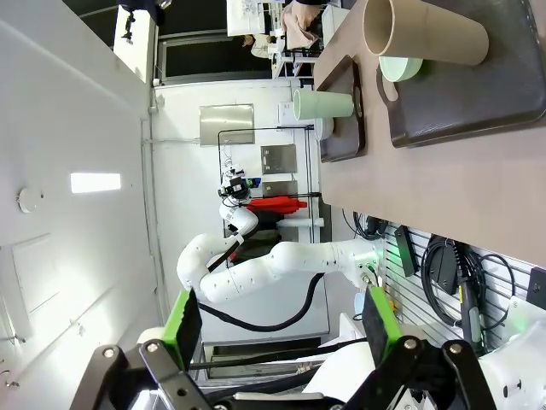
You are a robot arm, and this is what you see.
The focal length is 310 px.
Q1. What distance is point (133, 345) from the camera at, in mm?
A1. The z-distance from the camera to point (133, 345) is 2888 millimetres.

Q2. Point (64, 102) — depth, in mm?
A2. The z-distance from the camera to point (64, 102) is 1921 millimetres.

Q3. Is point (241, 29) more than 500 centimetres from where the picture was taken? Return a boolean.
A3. False

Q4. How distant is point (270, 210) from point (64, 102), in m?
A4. Measured in 3D, the distance from point (64, 102) to point (270, 210) is 2.93 metres.

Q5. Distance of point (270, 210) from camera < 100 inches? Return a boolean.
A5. False

